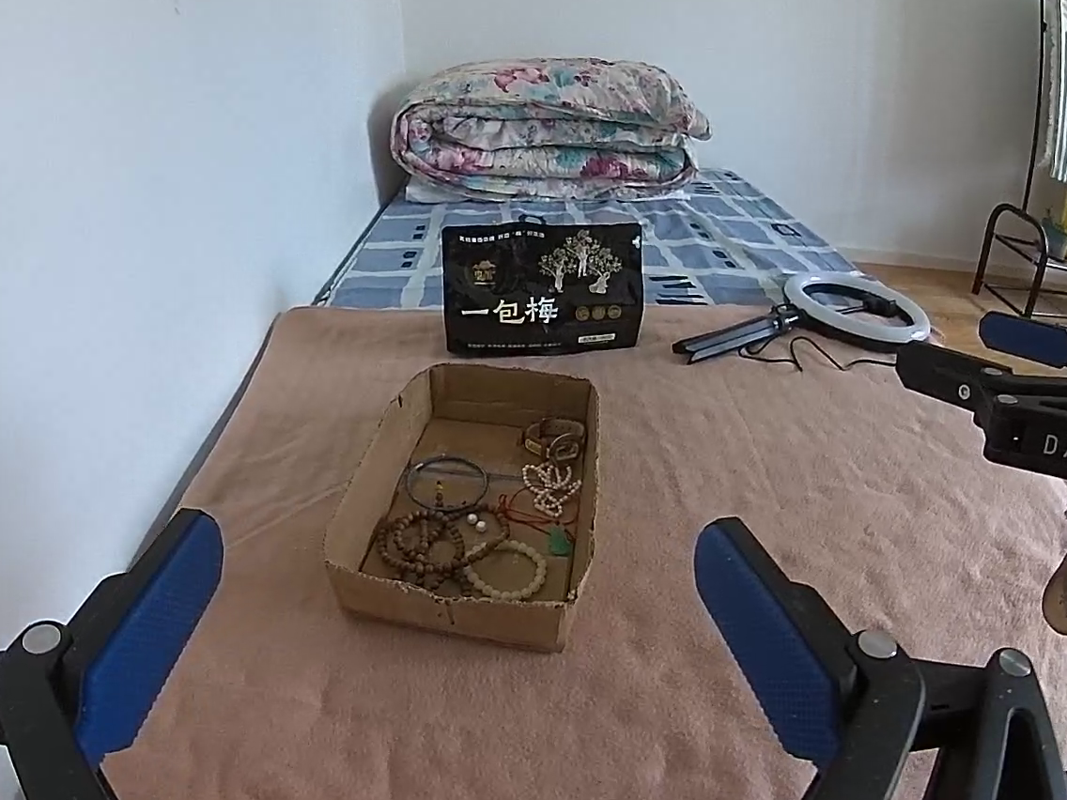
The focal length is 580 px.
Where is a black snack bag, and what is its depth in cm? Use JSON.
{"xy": [526, 288], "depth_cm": 64.8}
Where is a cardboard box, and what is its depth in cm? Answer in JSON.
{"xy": [474, 411], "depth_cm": 56.1}
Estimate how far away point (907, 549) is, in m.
0.359
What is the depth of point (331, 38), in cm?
91.2
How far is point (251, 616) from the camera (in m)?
0.373
